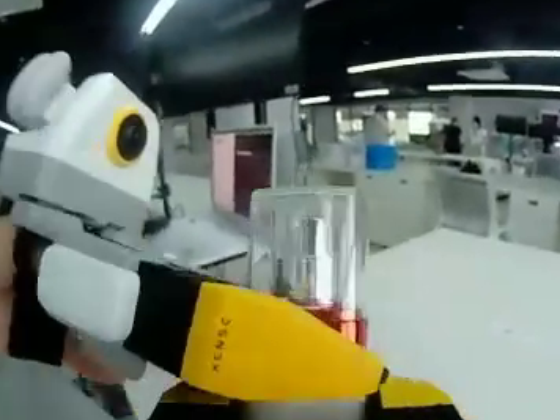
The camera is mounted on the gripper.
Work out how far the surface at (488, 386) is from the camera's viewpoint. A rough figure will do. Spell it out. thirty-seven centimetres
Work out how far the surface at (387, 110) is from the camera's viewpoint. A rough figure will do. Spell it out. five hundred fifteen centimetres
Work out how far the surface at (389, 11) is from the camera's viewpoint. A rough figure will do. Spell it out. three hundred fifty-three centimetres
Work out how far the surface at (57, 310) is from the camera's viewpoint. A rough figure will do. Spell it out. eight centimetres
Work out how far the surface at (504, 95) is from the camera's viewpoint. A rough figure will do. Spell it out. four hundred twenty-eight centimetres
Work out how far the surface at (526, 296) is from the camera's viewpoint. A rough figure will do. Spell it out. sixty centimetres
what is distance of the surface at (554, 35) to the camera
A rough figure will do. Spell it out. two hundred seventy-four centimetres
